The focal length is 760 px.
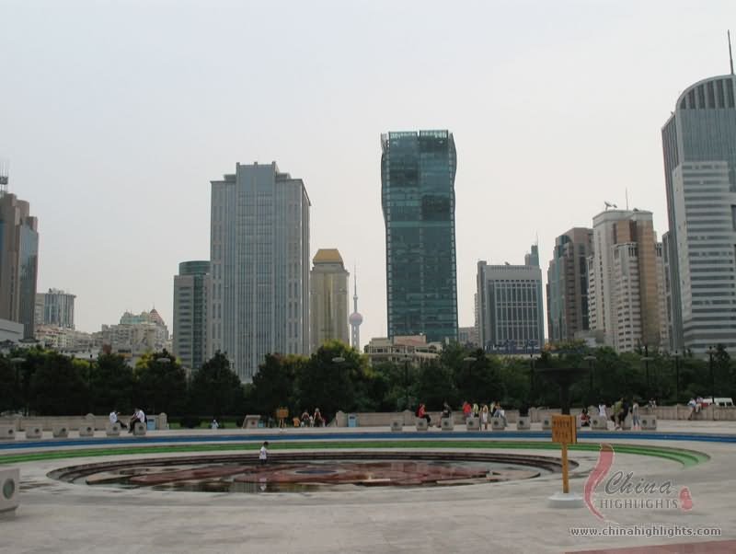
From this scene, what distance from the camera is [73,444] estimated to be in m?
41.5

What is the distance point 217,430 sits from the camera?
173 ft

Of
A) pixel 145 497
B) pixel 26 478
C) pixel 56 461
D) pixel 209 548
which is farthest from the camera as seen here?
pixel 56 461

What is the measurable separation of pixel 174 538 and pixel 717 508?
10.0m

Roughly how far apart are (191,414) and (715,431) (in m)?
46.5

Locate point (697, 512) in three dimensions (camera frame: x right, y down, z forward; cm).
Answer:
(607, 433, 1392)

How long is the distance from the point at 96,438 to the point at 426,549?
37573 millimetres

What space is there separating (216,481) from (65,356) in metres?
53.7

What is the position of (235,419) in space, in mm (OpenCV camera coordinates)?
(-12619, 13493, 71750)

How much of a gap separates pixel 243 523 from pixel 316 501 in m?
4.58

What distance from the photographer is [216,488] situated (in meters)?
23.7

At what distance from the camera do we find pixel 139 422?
151ft

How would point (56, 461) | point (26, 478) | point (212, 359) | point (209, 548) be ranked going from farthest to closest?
1. point (212, 359)
2. point (56, 461)
3. point (26, 478)
4. point (209, 548)

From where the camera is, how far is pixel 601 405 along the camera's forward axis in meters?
45.9

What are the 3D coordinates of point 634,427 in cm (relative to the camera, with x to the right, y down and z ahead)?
(1495, 845, 4244)

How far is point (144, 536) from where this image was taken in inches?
507

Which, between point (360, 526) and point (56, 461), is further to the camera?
point (56, 461)

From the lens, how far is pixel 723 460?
24391 millimetres

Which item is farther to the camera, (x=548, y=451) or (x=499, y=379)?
(x=499, y=379)

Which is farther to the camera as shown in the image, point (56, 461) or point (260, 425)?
point (260, 425)

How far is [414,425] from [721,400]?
3407 cm

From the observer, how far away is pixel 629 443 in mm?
34125

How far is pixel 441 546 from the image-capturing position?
11523mm
